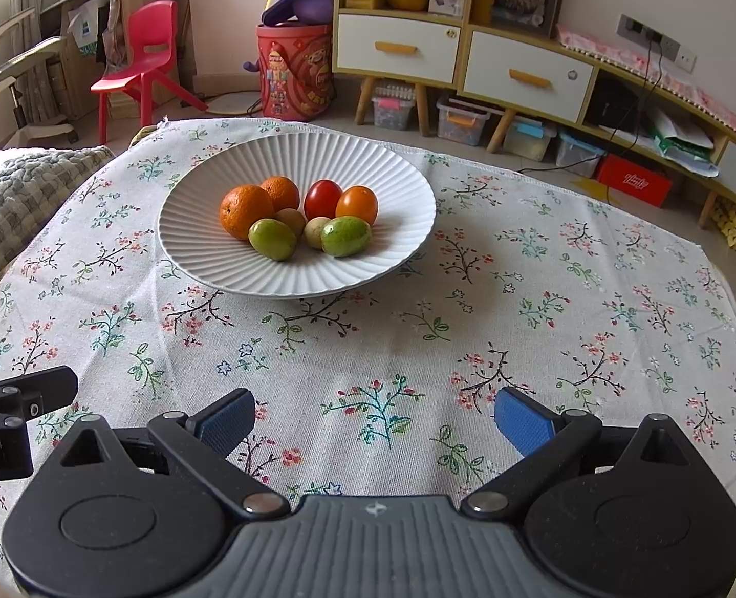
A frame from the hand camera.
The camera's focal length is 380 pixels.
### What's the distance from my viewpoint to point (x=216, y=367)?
About 8.7 in

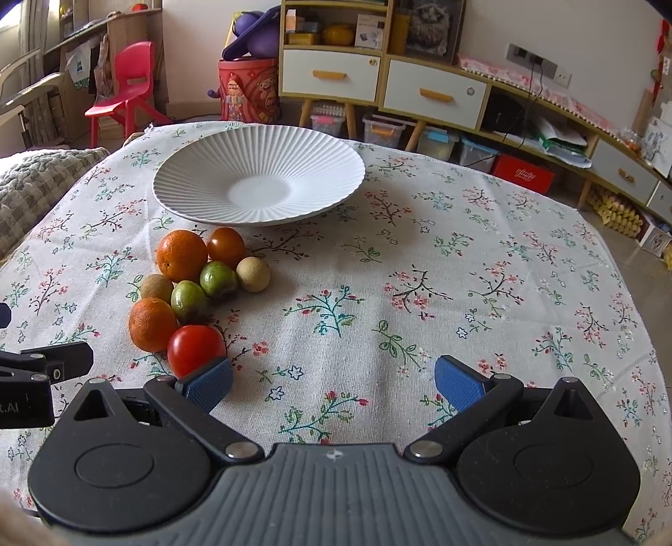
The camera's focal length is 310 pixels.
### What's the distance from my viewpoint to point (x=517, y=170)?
About 42.3 in

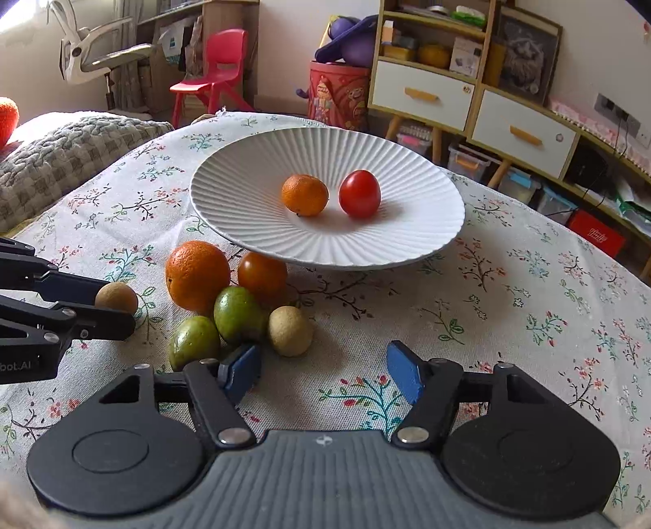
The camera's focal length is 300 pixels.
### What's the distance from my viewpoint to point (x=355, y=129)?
About 45.4 in

